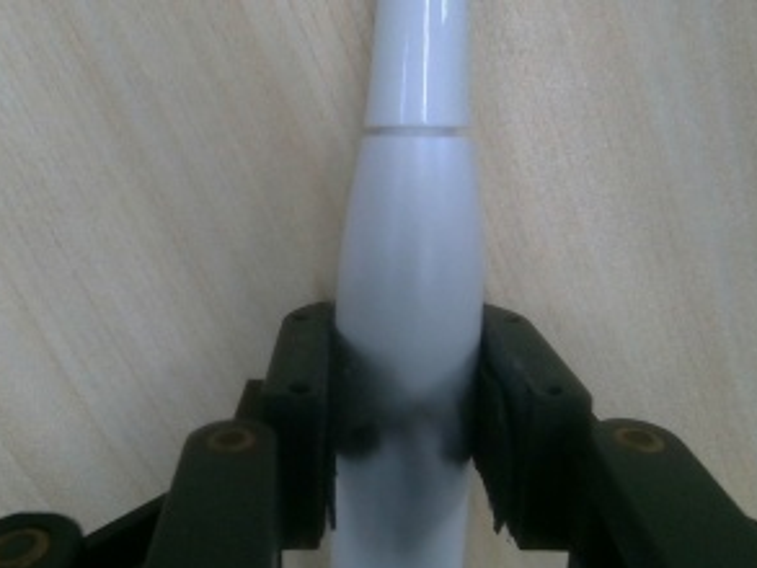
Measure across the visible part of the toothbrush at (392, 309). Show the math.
True size: about 2.1 cm
Endpoints: (336, 308), (478, 311)
Size in the image = sqrt((478 - 336)^2 + (311 - 308)^2) = 142 px
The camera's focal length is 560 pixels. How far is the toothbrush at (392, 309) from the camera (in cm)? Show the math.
Distance = focal length * true size / size in the image = 560 * 2.1 / 142 = 8.3 cm
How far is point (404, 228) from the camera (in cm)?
7.8
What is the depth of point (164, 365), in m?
0.114
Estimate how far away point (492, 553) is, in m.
0.129
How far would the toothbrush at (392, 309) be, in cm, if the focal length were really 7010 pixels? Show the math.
Distance = focal length * true size / size in the image = 7010 * 2.1 / 142 = 103.7 cm
